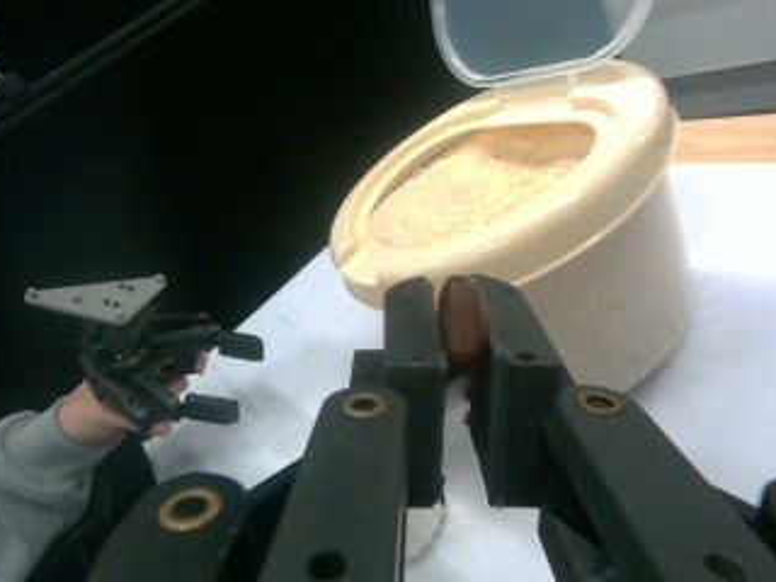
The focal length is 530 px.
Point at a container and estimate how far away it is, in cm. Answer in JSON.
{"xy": [544, 219], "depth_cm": 22.3}
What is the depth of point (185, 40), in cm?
112.4
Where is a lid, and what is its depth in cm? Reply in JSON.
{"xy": [508, 40], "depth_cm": 32.7}
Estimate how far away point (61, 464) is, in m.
0.454
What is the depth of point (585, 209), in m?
0.222
